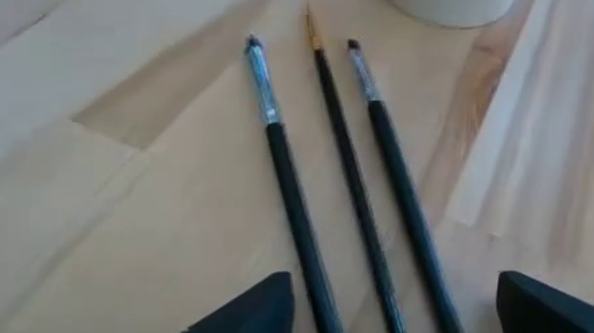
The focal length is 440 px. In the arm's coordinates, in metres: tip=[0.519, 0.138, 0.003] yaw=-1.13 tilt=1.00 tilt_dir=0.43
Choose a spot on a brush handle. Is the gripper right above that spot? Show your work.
Brush handle: at (329, 326)
Where the gripper would land: (400, 297)
Gap right in the picture ~ -0.017 m
Gap up in the picture ~ -0.008 m
Picture right, in the arm's axes = (cos(yaw), sin(yaw)) = (cos(-1.13), sin(-1.13)) = (0.427, -0.904)
Picture up, in the arm's axes = (-sin(yaw), cos(yaw)) = (0.904, 0.427)
Move = gap right * picture right + gap up * picture up = -0.017 * (0.427, -0.904) + (-0.008) * (0.904, 0.427) = (-0.014, 0.012) m
Goal = tip + move = (0.519, 0.138) + (-0.014, 0.012) = (0.505, 0.150) m
Distance to move = sqrt((-0.014)**2 + 0.012**2) = 0.018 m
Lined up (within 0.02 m)? 0.018 < 0.02, so yes
